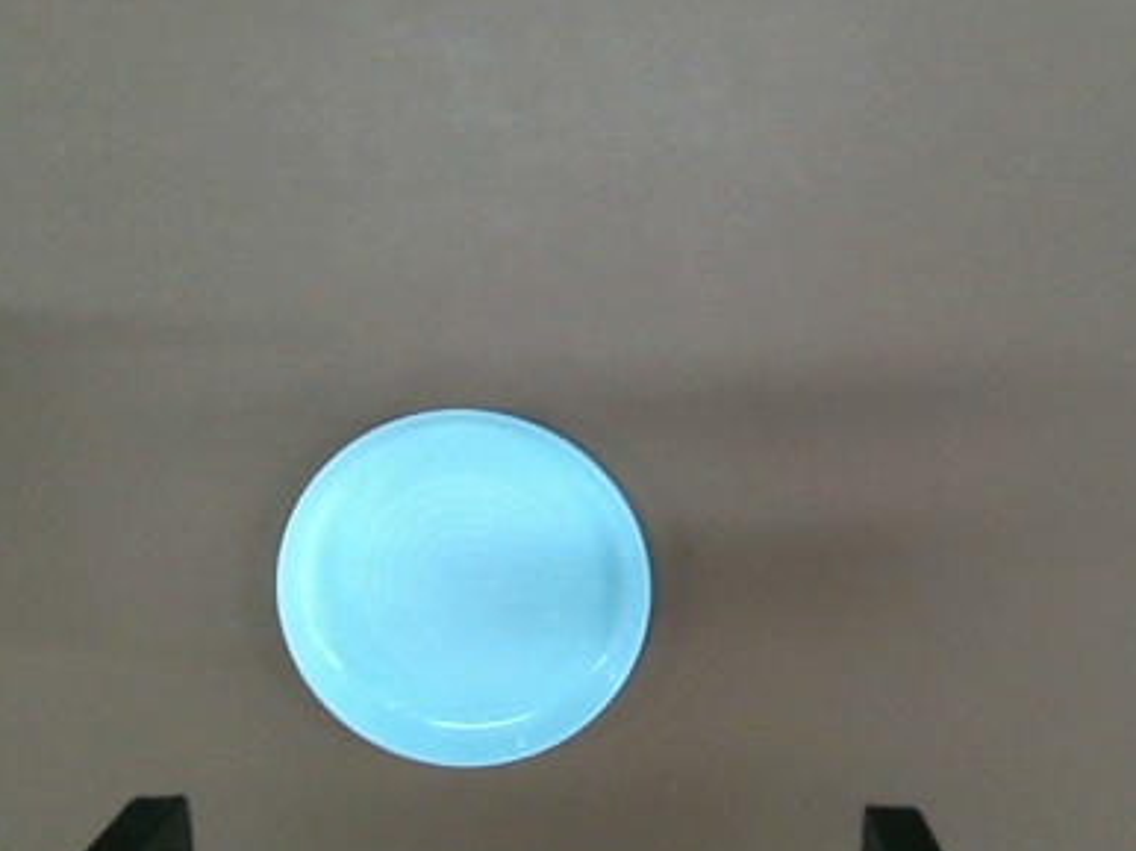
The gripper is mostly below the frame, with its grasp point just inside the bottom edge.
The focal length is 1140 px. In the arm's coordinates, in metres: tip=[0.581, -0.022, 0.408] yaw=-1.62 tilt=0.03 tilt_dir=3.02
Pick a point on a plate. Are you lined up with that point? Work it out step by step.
Plate: pixel (466, 569)
Going straight down, the gripper lands at: (585, 423)
Error right in the picture ≈ -0.062 m
Error up in the picture ≈ -0.075 m
Picture right, in the arm's axes = (cos(yaw), sin(yaw)) = (cos(-1.62), sin(-1.62)) = (-0.049, -0.999)
Picture up, in the arm's axes = (-sin(yaw), cos(yaw)) = (0.999, -0.049)
Move = error right × picture right + error up × picture up = -0.062 × (-0.049, -0.999) + (-0.075) × (0.999, -0.049) = (-0.072, 0.066) m
Target = tip + move = (0.581, -0.022) + (-0.072, 0.066) = (0.509, 0.044) m
Distance to move = √((-0.072)² + 0.066²) = 0.098 m
Lined up (within 0.02 m)? 0.098 ≥ 0.02, so no
